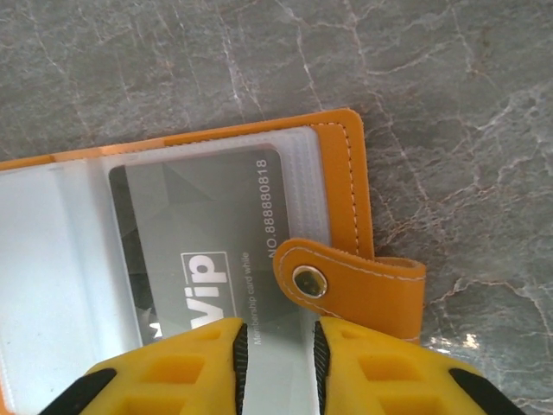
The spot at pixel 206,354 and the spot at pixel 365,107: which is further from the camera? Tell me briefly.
The spot at pixel 365,107 is deeper.
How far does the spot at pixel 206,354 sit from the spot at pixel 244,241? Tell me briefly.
It comes to 34 mm.
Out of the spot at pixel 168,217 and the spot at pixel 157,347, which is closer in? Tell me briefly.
I'd say the spot at pixel 157,347.
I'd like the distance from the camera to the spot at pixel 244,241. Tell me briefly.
It's roughly 95 mm from the lens.
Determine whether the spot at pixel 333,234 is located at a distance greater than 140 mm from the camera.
nope
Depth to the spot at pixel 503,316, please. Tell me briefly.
It's about 89 mm away.
